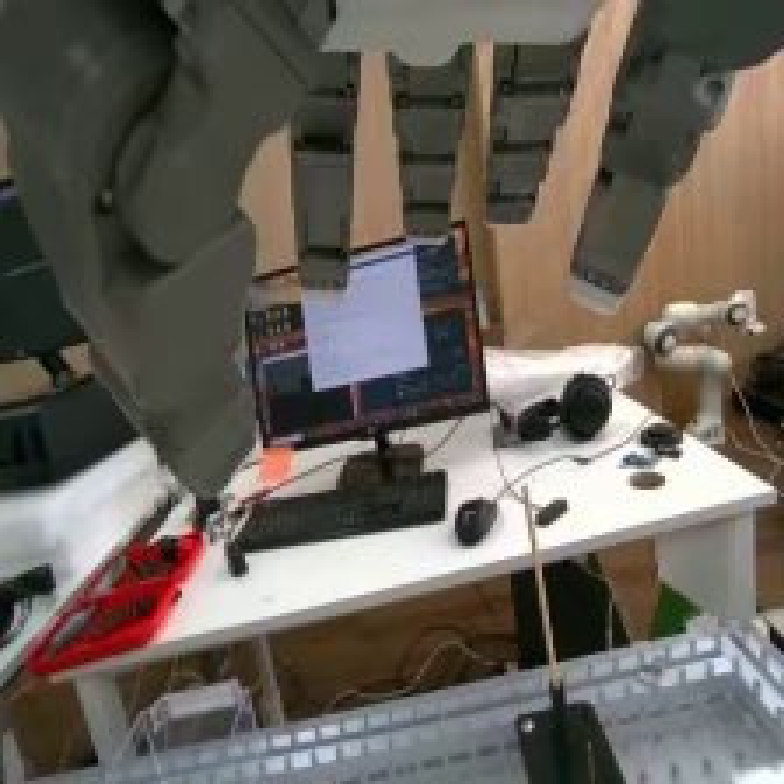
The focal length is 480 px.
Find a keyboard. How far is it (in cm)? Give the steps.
Pixel: (414, 502)
Opposite edges: (244, 530), (444, 496)
Apparent span = sqrt((444 - 244)^2 + (530 - 496)^2) = 203 px
Real span: about 42.5 cm
Depth = focal length * real span / apparent span = 480 * 42.5 / 203 = 100.5 cm
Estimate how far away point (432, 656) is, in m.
1.69
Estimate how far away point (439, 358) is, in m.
1.06
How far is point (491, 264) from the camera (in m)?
2.41
